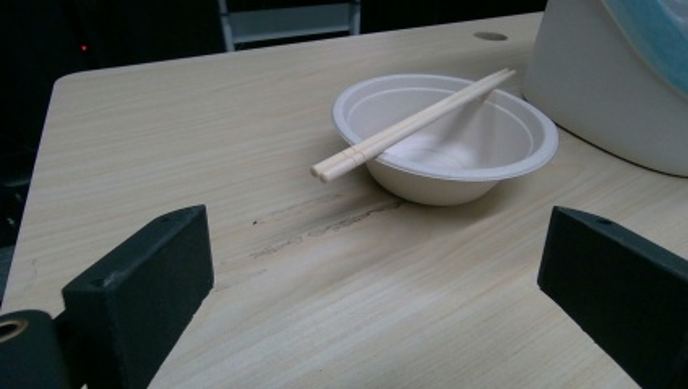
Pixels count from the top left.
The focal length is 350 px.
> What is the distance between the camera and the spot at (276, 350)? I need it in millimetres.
146 millimetres.
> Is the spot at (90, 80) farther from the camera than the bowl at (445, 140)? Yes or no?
Yes.
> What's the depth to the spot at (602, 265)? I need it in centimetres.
7.6 centimetres.
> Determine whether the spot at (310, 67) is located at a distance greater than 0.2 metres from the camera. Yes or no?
Yes.
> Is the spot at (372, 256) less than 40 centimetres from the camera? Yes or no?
Yes.
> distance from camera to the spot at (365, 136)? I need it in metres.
0.248 metres.
